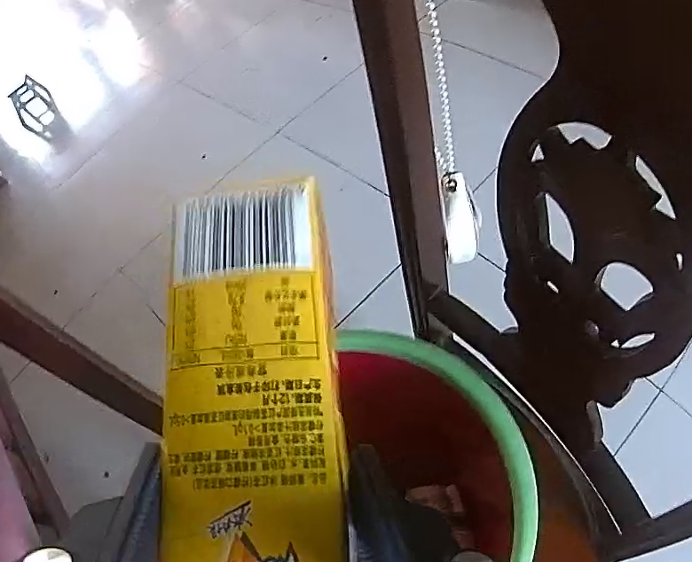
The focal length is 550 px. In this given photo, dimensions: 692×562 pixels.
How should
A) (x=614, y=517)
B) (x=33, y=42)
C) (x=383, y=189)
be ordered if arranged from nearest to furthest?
(x=614, y=517), (x=383, y=189), (x=33, y=42)

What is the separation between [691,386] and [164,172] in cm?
149.9

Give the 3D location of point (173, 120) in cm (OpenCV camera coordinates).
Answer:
(-56.5, -55.5, 172.7)

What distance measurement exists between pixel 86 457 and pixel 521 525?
45.08 inches

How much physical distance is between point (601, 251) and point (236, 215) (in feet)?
0.853

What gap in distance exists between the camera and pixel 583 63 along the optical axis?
0.797ft

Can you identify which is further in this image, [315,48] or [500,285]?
[315,48]

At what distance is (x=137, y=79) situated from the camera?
1991 mm

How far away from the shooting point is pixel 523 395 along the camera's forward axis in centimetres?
47.1

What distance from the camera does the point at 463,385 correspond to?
1.015ft

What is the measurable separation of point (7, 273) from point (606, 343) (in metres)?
1.787

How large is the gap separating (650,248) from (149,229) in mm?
1398

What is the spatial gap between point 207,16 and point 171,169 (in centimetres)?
96.0

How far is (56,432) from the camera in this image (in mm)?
1188

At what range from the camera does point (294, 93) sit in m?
1.605

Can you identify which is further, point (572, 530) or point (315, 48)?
point (315, 48)

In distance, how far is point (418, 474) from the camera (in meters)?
0.454

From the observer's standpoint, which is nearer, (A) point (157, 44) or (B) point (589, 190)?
(B) point (589, 190)

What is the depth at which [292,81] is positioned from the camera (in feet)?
5.398

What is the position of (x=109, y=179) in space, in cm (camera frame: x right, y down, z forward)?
(-76.8, -34.9, 166.3)

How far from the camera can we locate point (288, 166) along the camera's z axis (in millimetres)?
1438

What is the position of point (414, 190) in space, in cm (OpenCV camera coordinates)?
(5.8, -7.5, 44.5)

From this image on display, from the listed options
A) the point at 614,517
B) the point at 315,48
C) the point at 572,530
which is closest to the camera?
the point at 614,517
